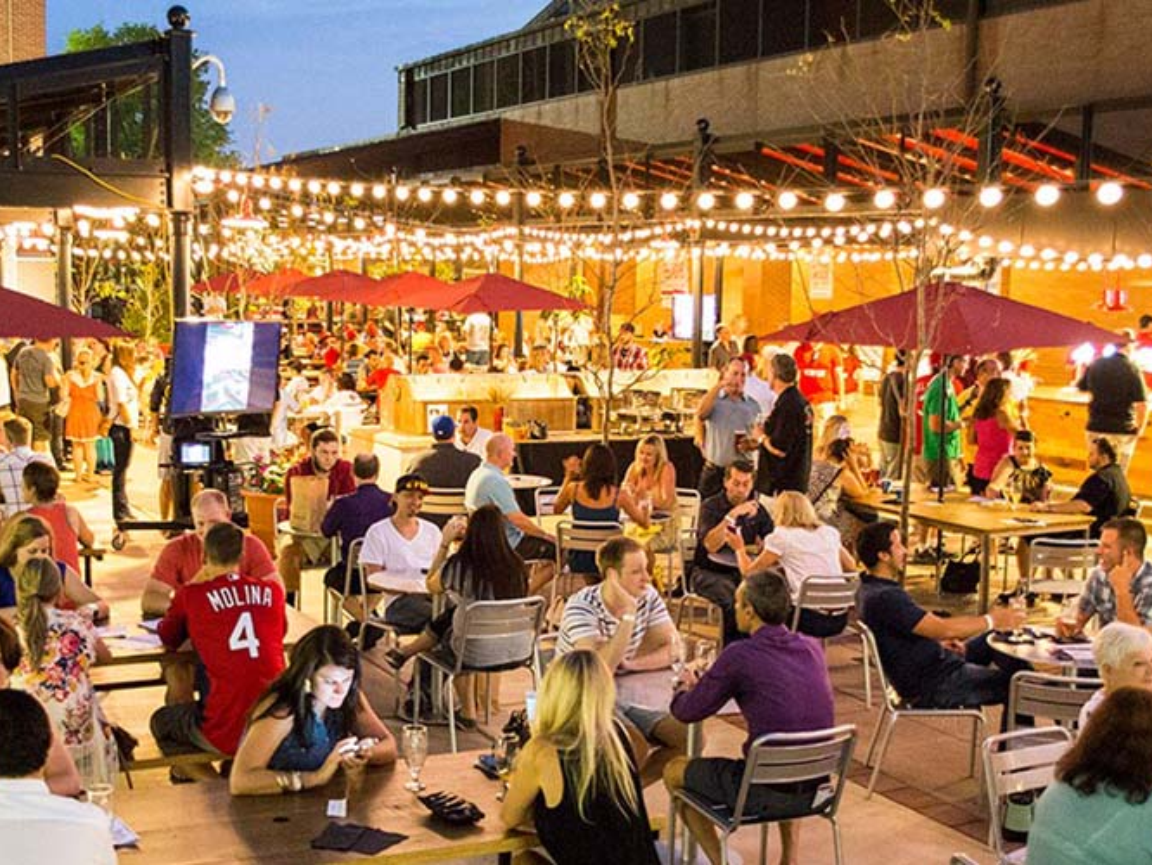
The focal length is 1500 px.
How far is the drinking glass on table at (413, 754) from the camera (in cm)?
471.5
